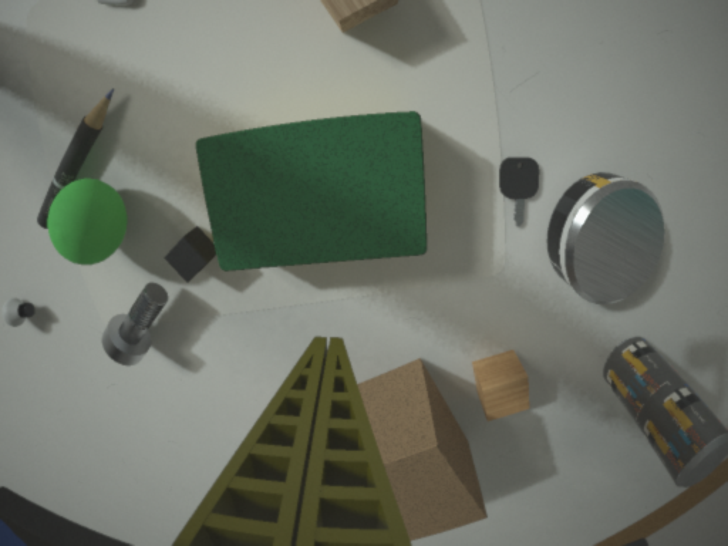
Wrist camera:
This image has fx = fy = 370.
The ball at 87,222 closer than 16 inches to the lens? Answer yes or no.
yes
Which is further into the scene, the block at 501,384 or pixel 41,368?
pixel 41,368
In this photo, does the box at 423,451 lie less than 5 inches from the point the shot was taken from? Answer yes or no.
no
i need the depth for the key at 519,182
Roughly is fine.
roughly 8 inches
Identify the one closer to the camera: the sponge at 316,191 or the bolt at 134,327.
the sponge
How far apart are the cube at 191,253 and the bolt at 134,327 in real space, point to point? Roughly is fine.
roughly 3 inches
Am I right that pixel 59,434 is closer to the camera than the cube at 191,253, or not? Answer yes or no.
no
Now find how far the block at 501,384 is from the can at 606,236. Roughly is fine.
roughly 5 inches
